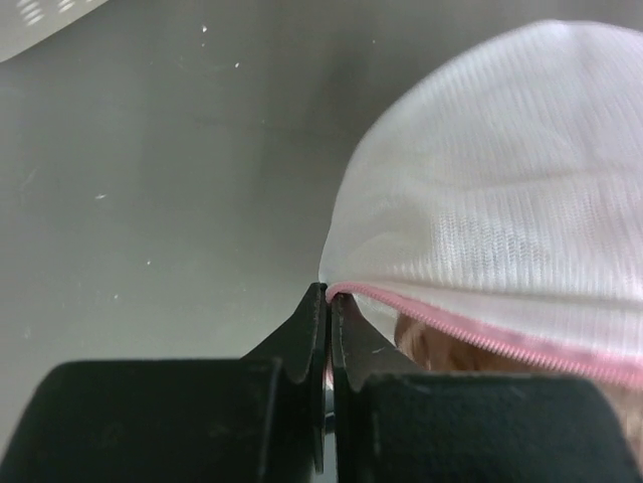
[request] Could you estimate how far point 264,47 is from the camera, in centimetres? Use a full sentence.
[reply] Point 264,47 lies at roughly 20.3 cm from the camera.
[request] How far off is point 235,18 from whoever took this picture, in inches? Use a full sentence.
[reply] From the viewpoint of this photo, point 235,18 is 7.5 in away.
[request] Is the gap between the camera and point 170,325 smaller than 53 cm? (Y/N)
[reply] Y
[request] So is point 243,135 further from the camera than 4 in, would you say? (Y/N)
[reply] Y
